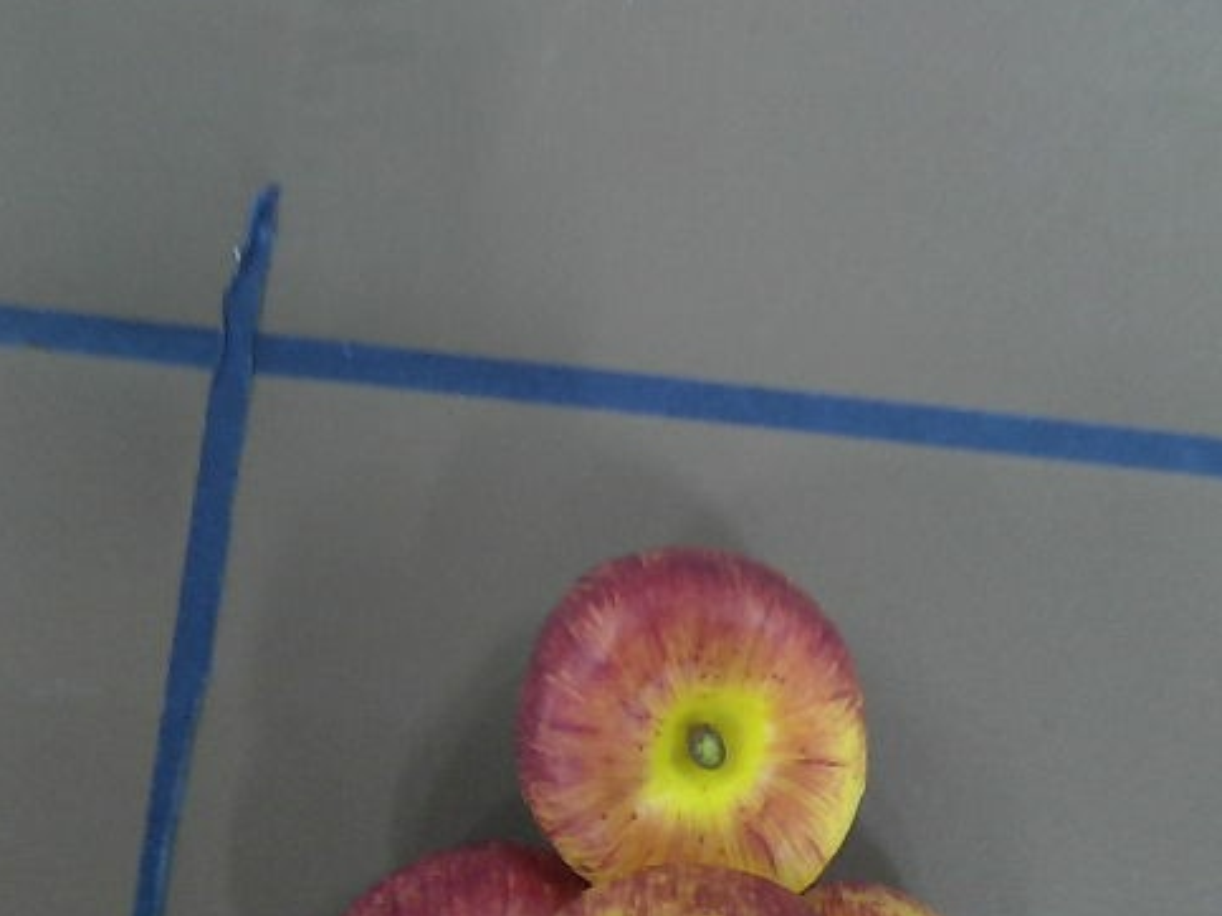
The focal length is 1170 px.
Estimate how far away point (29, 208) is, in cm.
28.2
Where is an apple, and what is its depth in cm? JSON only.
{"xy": [694, 709], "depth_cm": 21.6}
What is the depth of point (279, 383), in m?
0.280
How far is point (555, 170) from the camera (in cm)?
28.9
